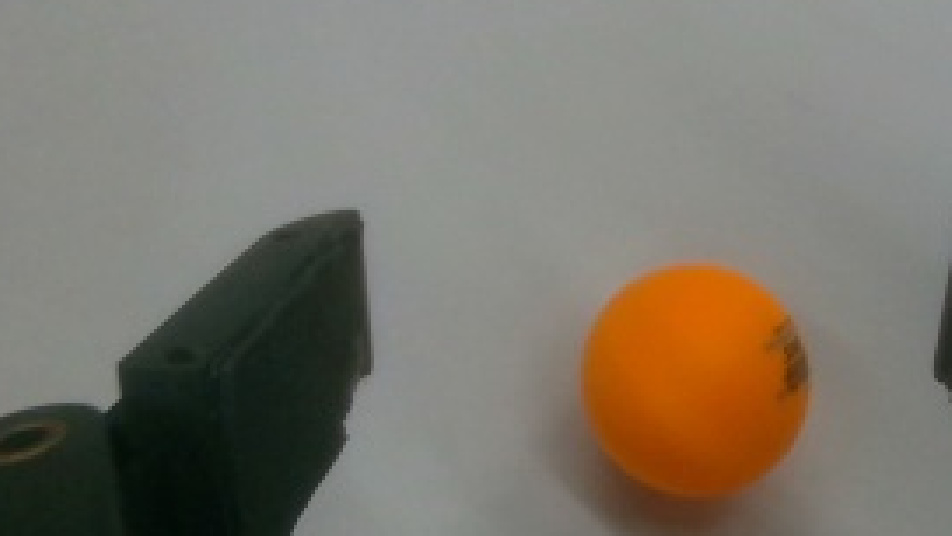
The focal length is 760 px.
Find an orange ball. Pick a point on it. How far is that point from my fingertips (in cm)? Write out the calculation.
Where the fingertips would meet: at (643, 243), depth ≈ 11.2 cm
Orange ball: at (694, 352), depth ≈ 12.5 cm
Ahead = object depth - fingertip depth = 12.5 - 11.2 = 1.3 cm
Right of the fingertips ≈ 0.9 cm
Down from the fingertips ≈ 1.8 cm
Total distance = √(ahead² + right² + down²) = √(1.3² + 0.9² + 1.8²) = 2.4 cm
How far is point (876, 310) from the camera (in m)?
0.167
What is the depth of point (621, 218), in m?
0.179
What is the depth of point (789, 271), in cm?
17.2
